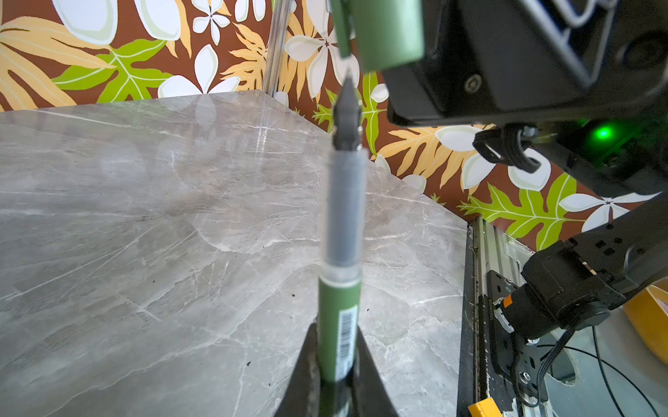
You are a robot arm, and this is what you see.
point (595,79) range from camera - 0.061 meters
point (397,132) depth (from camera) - 0.647 meters
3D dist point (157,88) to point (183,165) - 0.240 meters
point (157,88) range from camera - 0.498 meters
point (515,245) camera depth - 0.583 meters
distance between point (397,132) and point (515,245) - 0.399 meters
